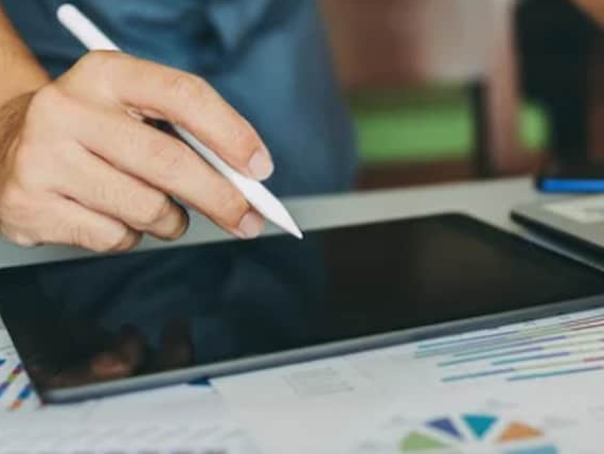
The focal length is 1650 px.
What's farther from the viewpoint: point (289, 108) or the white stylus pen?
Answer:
point (289, 108)
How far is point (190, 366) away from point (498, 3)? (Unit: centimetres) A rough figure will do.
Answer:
82 cm
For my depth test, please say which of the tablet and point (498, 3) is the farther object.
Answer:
point (498, 3)
